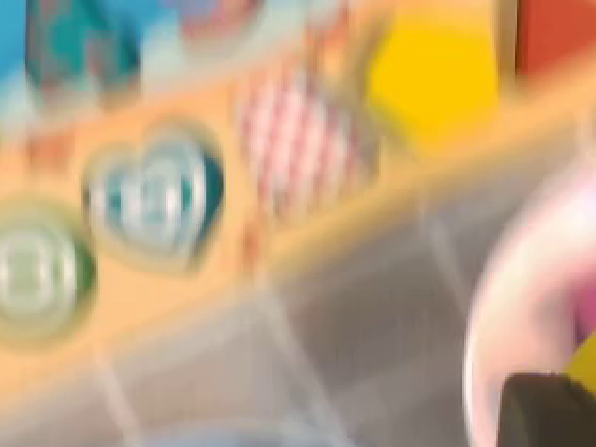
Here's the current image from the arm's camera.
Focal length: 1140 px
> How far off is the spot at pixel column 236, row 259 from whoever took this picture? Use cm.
around 30.2 centimeters
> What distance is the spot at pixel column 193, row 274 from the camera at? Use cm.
around 30.2 centimeters
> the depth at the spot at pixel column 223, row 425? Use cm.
around 30.5 centimeters
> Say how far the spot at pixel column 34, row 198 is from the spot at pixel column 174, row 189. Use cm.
around 3.8 centimeters
